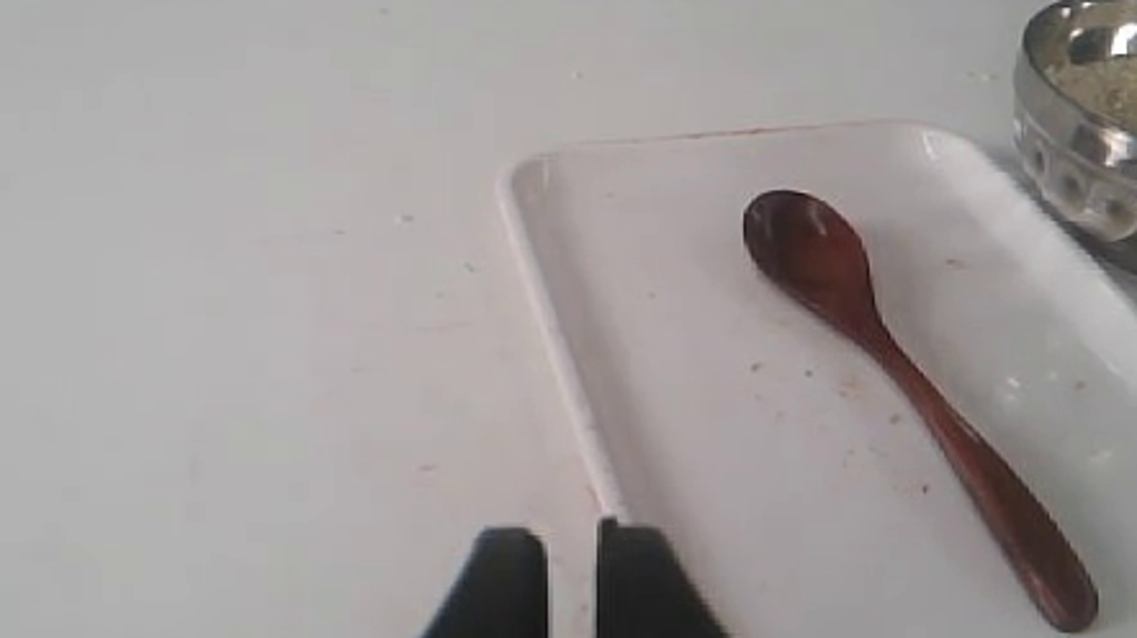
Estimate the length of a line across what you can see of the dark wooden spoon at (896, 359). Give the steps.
True size ≈ 18.9 cm
Opposite edges: (762, 195), (1098, 606)
Apparent size = sqrt((1098 - 762)^2 + (606 - 195)^2) = 531 px
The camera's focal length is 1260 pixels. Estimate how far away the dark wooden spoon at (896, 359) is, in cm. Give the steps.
Distance from the camera = focal length * true size / apparent size = 1260 * 18.9 / 531 = 44.8 cm
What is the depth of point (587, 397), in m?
0.417
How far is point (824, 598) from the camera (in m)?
0.366
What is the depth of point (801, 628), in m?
0.357
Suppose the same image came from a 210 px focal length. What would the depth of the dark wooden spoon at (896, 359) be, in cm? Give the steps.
Distance from the camera = focal length * true size / apparent size = 210 * 18.9 / 531 = 7.5 cm
